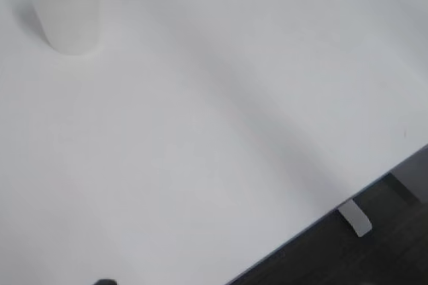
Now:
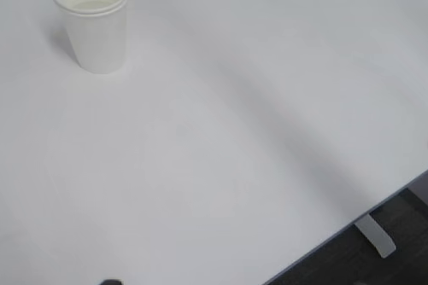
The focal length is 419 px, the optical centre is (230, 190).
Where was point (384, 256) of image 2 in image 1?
[360, 235]
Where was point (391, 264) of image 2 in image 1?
[367, 243]
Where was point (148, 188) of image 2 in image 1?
[123, 178]
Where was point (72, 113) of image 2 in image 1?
[43, 98]
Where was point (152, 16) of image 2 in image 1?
out of view
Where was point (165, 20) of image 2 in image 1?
out of view
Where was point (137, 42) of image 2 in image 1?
[112, 22]
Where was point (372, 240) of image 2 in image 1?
[350, 219]
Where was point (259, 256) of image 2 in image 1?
[235, 248]
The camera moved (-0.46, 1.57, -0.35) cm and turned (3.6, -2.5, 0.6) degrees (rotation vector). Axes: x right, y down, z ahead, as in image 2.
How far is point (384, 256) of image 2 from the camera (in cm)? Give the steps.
Match in image 1: (360, 235)
Lens distortion: small
Corrected for the turn = (360, 235) rotated by (-3.6, 2.5, -0.6) degrees = (382, 261)
Disparity in y = 261 - 256 = 5 px, too small to triangulate
Depth by eye: about 130.0 cm
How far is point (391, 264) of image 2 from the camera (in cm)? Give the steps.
Match in image 1: (367, 243)
Lens distortion: small
Corrected for the turn = (367, 243) rotated by (-3.6, 2.5, -0.6) degrees = (390, 269)
Disparity in y = 269 - 264 = 5 px, too small to triangulate
Depth by eye: about 129.4 cm
